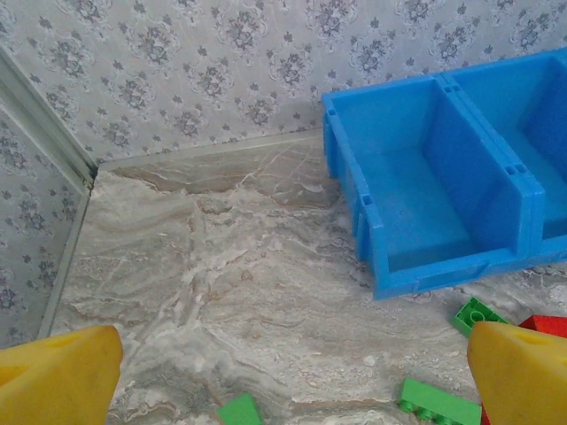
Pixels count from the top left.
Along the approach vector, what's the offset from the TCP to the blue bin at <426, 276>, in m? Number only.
0.211
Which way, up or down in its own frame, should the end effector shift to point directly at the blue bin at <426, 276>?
down
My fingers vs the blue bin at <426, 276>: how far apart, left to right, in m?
0.131 right
